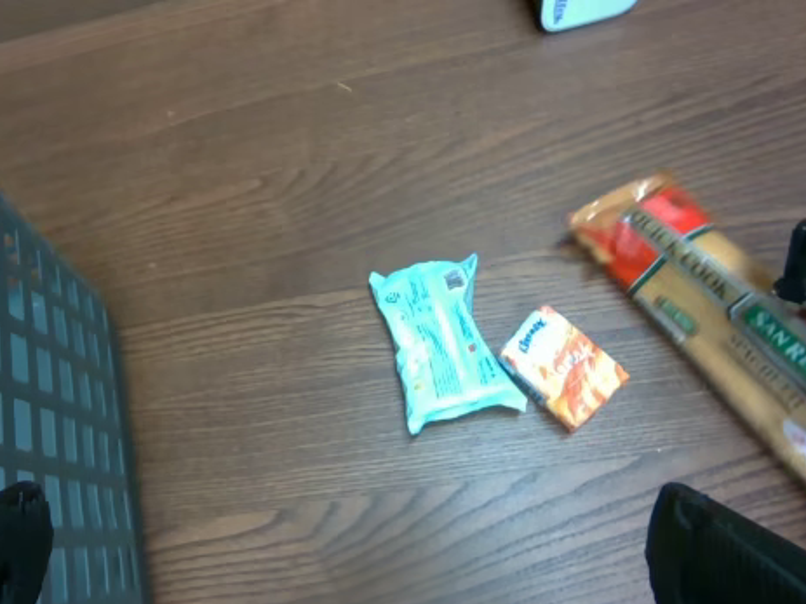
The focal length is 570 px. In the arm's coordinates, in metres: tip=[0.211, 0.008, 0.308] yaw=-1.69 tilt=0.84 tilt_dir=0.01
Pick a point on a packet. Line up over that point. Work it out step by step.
Packet: pixel (455, 380)
Going straight down, the gripper lands at: (402, 529)
Gap right in the picture ~ 0.040 m
Gap up in the picture ~ 0.097 m
Picture right, in the arm's axes = (cos(yaw), sin(yaw)) = (cos(-1.69), sin(-1.69)) = (-0.119, -0.993)
Picture up, in the arm's axes = (-sin(yaw), cos(yaw)) = (0.993, -0.119)
Move = gap right * picture right + gap up * picture up = 0.040 * (-0.119, -0.993) + 0.097 * (0.993, -0.119) = (0.092, -0.051) m
Goal = tip + move = (0.211, 0.008) + (0.092, -0.051) = (0.303, -0.043) m
Distance to move = sqrt(0.092**2 + (-0.051)**2) = 0.105 m
Lined up before the move (within 0.02 m)? 0.105 >= 0.02, so no
